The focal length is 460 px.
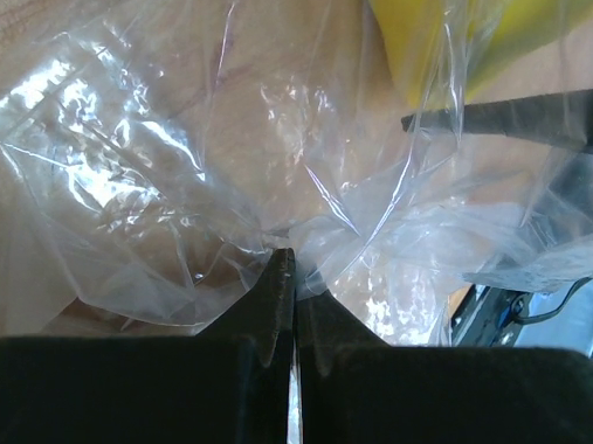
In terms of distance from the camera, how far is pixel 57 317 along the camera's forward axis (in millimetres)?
102

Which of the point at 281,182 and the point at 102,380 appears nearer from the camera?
the point at 102,380

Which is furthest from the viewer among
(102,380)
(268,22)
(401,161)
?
(401,161)

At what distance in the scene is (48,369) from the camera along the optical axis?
0.03 metres

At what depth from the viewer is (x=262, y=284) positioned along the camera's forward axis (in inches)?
4.43

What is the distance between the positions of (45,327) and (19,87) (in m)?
0.05

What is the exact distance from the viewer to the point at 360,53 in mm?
149

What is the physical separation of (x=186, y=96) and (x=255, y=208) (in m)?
0.04

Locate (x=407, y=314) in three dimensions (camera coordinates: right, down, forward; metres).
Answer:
(0.048, 0.040, 0.199)

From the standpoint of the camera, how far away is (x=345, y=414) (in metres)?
0.03

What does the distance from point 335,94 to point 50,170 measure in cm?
8.7

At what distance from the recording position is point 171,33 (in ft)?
0.34

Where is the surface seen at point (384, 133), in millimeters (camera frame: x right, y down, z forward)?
(31, -32, 163)

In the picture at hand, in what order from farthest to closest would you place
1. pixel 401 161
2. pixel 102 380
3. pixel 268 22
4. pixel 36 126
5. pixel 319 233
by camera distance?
1. pixel 401 161
2. pixel 319 233
3. pixel 268 22
4. pixel 36 126
5. pixel 102 380

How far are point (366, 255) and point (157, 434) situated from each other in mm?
144

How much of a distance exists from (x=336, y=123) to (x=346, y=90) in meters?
0.01

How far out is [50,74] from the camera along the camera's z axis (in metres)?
0.09

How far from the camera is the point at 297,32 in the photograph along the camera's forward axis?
0.13 m

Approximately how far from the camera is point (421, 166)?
0.18 m

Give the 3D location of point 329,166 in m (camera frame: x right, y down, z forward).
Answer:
(0.011, -0.018, 0.148)

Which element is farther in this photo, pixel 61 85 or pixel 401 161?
pixel 401 161

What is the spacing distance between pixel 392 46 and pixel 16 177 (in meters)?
0.12

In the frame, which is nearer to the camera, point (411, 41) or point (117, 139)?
point (117, 139)
